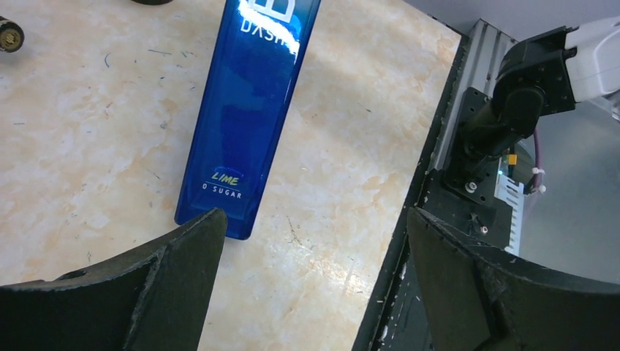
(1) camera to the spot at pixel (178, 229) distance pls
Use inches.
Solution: 4.5 in
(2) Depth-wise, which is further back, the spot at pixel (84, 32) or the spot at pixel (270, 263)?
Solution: the spot at pixel (84, 32)
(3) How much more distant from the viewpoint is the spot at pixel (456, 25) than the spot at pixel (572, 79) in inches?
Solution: 12.8 in
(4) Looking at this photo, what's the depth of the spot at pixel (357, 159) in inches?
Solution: 14.7 in
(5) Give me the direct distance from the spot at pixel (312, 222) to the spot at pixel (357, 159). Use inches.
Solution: 3.9 in
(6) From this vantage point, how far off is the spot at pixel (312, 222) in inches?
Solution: 12.6 in
